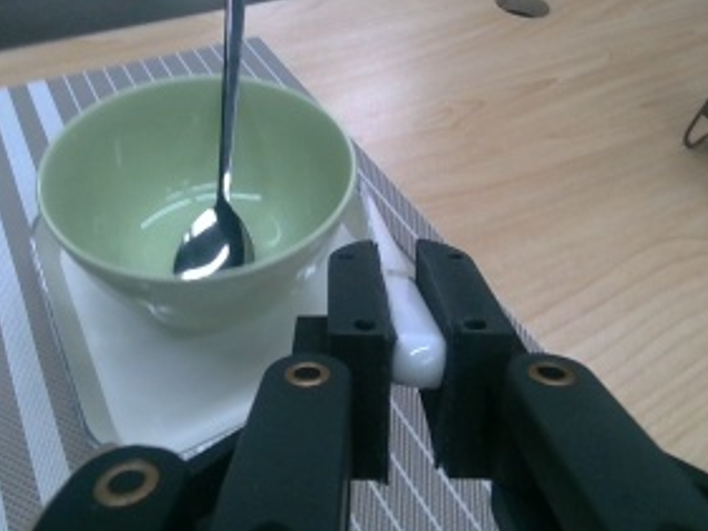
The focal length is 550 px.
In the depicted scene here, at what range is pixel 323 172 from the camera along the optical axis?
242 mm

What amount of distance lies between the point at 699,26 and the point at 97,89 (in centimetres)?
50.8

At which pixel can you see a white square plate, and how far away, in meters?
(144,383), 0.219 meters

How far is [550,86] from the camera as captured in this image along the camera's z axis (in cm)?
40.1

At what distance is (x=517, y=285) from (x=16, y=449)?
0.231 m

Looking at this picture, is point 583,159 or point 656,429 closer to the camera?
point 656,429

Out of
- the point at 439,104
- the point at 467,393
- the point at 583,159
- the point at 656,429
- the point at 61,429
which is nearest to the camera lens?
the point at 467,393

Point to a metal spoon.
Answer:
(222, 144)

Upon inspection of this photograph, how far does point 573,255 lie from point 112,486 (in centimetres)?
27.9

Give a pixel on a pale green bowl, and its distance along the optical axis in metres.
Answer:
[132, 182], 0.243 metres

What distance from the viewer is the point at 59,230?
185 mm

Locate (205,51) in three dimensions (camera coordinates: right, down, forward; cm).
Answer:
(-10.7, -15.4, 38.5)

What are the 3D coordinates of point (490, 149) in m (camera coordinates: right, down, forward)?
(0.086, -0.073, 0.346)

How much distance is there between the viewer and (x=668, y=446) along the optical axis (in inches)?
9.08

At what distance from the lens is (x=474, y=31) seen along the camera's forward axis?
44.3 centimetres

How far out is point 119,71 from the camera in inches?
14.20

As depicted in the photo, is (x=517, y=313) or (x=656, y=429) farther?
(x=517, y=313)

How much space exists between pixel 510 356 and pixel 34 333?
223 millimetres

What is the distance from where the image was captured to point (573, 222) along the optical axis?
31.1cm

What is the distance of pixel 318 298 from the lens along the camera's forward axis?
0.835 feet

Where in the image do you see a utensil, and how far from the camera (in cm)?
(414, 343), 8.4 cm
